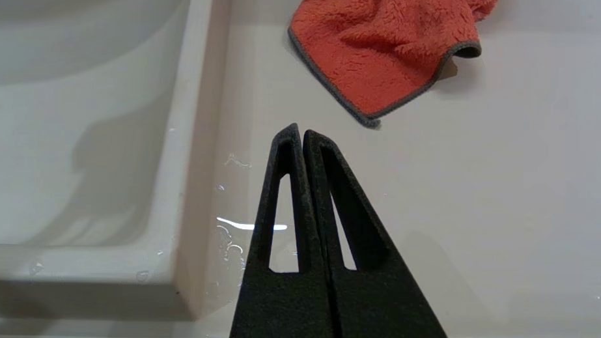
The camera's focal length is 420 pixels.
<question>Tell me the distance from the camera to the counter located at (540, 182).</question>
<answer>about 28.1 centimeters</answer>
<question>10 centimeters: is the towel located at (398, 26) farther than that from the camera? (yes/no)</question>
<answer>yes</answer>
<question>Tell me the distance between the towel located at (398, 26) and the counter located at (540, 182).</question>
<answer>about 14.4 centimeters</answer>
